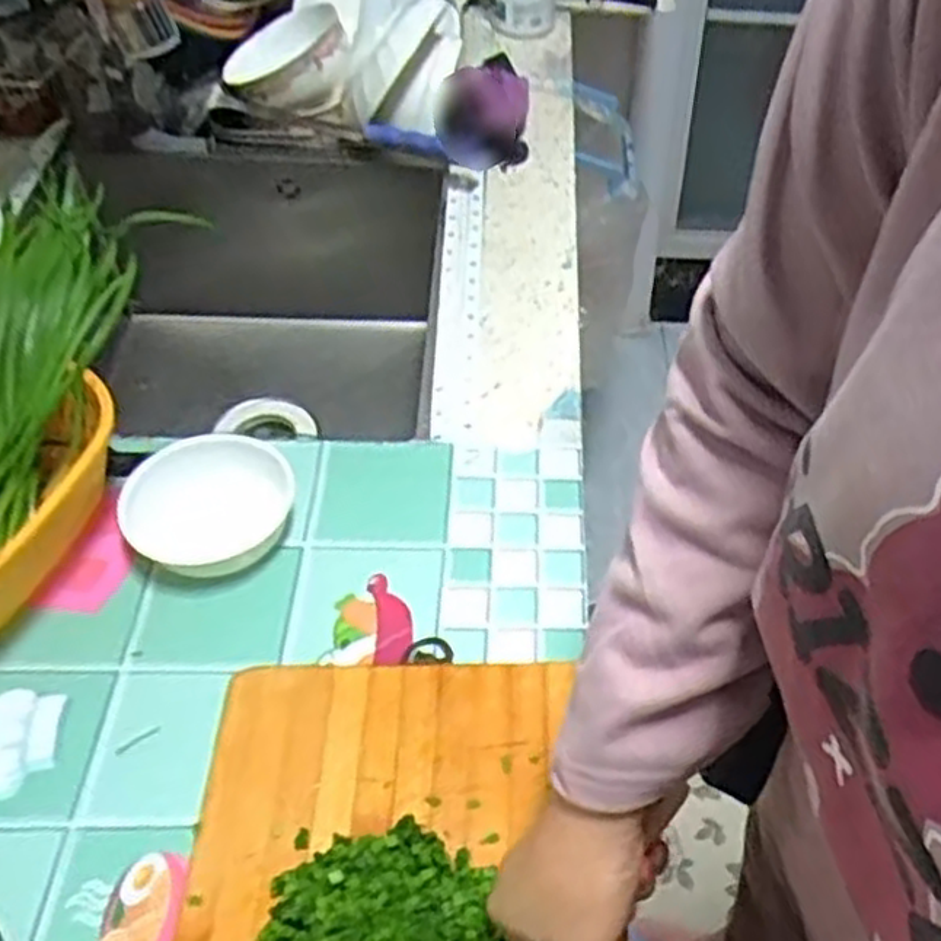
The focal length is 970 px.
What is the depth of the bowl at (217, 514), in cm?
67.3
